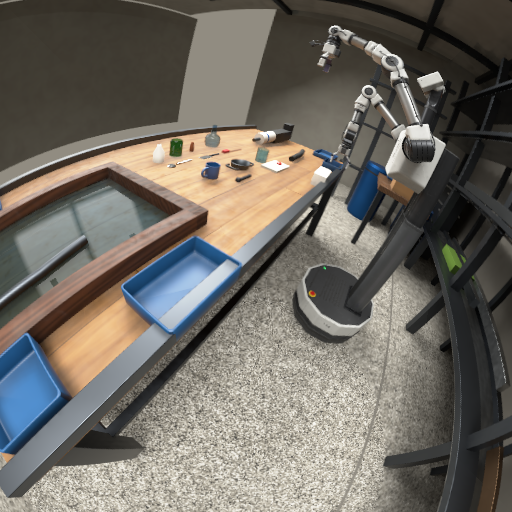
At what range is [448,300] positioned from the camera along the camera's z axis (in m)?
1.100

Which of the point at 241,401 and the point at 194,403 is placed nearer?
the point at 194,403

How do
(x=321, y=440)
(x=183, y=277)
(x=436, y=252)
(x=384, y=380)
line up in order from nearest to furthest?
(x=183, y=277) < (x=321, y=440) < (x=384, y=380) < (x=436, y=252)

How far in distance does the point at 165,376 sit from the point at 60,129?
5292 millimetres

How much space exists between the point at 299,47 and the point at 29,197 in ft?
16.430

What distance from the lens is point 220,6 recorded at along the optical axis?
2753 millimetres

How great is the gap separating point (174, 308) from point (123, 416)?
60.6 cm

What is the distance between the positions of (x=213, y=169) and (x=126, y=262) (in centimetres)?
57.0

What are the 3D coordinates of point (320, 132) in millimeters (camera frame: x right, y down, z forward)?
(1293, -2475, 3870)

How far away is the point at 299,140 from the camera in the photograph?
13.685 ft

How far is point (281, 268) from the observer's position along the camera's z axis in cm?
184.5

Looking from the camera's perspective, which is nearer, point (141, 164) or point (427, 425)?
point (141, 164)

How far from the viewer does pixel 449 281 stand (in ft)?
4.159

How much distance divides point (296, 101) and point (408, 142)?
416.9 centimetres

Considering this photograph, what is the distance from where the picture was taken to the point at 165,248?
0.514 m

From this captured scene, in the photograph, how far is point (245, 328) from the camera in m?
1.348

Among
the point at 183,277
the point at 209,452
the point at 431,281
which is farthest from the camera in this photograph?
the point at 431,281

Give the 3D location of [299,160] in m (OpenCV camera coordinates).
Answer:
(0.308, -0.676, 1.459)

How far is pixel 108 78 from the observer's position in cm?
303.9

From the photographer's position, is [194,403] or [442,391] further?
[442,391]

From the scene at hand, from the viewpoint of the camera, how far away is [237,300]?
107.9 centimetres

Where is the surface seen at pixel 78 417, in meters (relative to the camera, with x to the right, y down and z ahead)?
(-0.246, 0.224, 0.179)

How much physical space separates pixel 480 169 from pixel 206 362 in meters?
4.456
